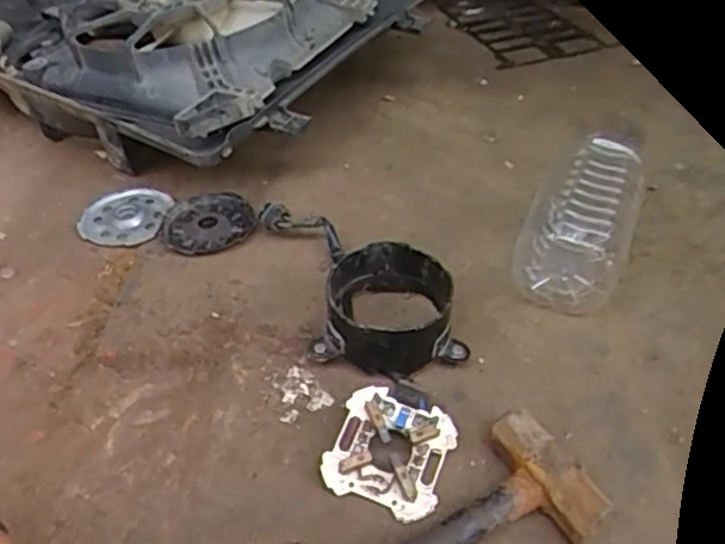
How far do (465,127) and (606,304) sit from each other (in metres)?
0.35

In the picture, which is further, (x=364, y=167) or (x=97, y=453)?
(x=364, y=167)

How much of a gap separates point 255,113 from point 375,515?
0.47 m

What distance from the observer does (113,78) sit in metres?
0.84

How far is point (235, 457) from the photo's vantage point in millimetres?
537

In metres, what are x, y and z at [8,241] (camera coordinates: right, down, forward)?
(-0.407, -0.035, 0.768)

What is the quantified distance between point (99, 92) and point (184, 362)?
0.43 metres

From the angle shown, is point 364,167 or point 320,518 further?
point 364,167

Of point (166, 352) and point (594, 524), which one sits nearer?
point (594, 524)

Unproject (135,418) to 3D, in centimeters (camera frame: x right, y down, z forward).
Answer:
(-19.3, 12.4, 56.8)

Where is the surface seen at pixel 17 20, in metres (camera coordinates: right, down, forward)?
(-0.556, -0.404, 1.074)

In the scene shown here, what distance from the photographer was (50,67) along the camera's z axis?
2.961ft

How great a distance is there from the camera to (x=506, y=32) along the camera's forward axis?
109.3 centimetres

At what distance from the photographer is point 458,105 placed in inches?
36.35

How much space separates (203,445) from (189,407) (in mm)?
43

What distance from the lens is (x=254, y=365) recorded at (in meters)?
0.61

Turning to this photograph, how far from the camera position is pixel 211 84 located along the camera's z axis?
2.613ft

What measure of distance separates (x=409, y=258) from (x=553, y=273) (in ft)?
0.43

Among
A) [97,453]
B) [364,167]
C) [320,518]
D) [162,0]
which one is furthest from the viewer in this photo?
[162,0]

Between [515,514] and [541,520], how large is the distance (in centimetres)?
2.7

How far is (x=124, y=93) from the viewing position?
2.727 ft

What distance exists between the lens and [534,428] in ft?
1.63

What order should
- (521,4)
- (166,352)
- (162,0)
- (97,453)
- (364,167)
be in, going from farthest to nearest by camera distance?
(521,4) → (162,0) → (364,167) → (166,352) → (97,453)
